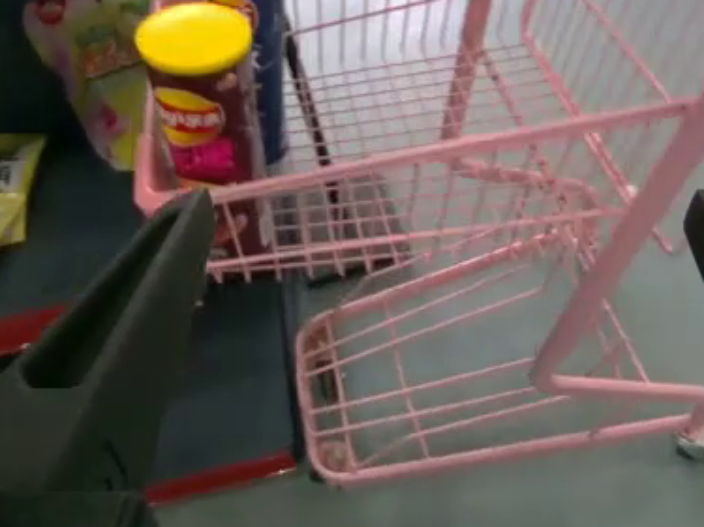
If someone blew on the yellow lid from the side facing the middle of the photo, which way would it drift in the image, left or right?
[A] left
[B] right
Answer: A
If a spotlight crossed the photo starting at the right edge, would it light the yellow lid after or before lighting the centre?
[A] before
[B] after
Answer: B
